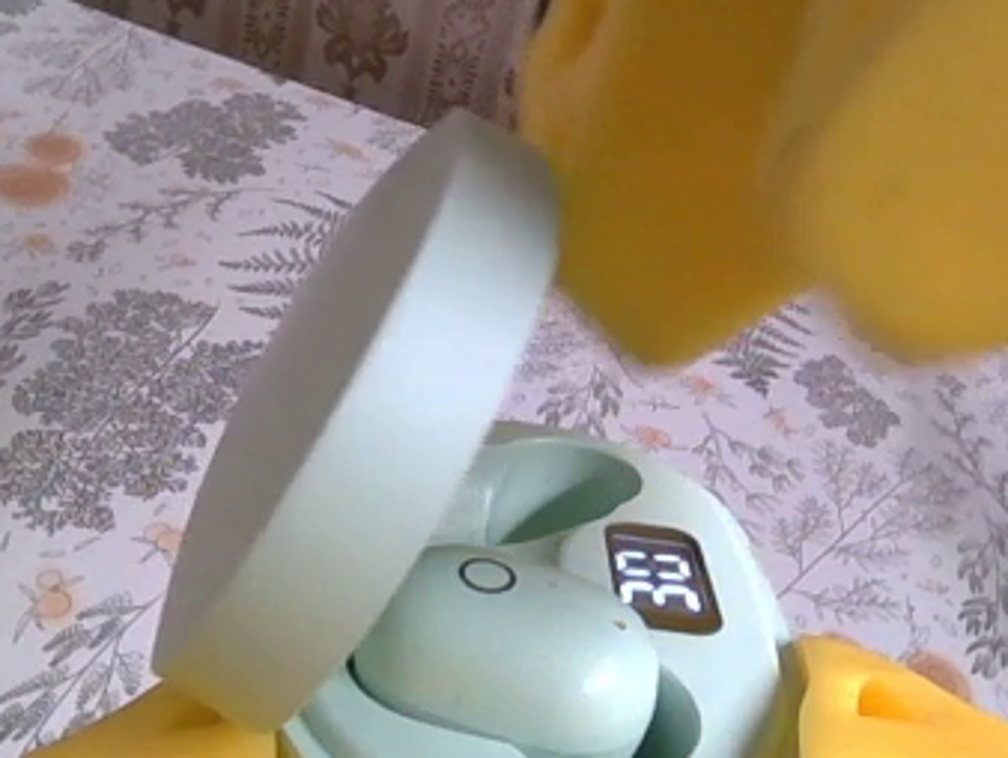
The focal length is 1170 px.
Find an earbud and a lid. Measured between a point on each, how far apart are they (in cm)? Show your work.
Earbud: pixel (505, 649), depth ≈ 7.5 cm
Lid: pixel (377, 383), depth ≈ 6.2 cm
Difference across the image ≈ 1.9 cm
Depth difference = 7.5 - 6.2 = 1.3 cm
Straight-line distance = √(difference across the image² + depth difference²) = √(1.9² + 1.3²) = 2.3 cm
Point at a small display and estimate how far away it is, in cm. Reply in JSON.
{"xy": [663, 583], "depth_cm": 9.1}
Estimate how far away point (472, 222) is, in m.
0.07
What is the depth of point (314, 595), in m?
0.07
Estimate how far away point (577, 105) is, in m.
0.10
